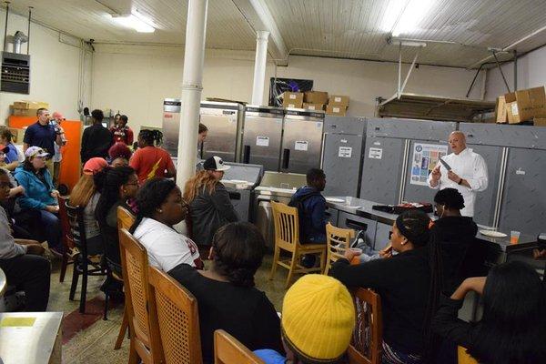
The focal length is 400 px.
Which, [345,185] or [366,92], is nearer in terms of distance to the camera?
[345,185]

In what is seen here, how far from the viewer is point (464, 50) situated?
307 inches

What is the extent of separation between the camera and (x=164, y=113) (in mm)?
6816

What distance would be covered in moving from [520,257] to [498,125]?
10.2ft

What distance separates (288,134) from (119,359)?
188 inches

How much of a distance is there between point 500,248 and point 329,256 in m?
1.42

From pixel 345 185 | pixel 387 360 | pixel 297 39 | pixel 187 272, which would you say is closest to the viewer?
pixel 187 272

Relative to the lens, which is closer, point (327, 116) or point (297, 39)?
point (327, 116)

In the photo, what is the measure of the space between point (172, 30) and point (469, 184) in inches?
264

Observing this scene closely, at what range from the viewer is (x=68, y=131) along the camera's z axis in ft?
25.3

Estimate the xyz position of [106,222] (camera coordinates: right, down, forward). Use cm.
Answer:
(-121, 29, 292)

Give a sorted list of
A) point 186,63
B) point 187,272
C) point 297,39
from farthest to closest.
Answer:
1. point 297,39
2. point 186,63
3. point 187,272

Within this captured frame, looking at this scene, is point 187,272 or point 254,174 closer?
point 187,272

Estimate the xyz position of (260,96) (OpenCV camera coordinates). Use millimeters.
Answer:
(-226, -1582, 7391)

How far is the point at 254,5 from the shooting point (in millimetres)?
5617

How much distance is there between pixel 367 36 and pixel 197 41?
4471 millimetres

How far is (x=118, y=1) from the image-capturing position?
6.59 m

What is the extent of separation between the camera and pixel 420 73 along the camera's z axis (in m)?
9.27

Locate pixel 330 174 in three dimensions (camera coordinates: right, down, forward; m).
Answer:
(0.93, -0.12, 6.48)

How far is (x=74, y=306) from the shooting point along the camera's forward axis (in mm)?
3266

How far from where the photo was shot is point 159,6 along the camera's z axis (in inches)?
266

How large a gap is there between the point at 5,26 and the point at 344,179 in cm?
690

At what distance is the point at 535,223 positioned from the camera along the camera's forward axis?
18.1 ft
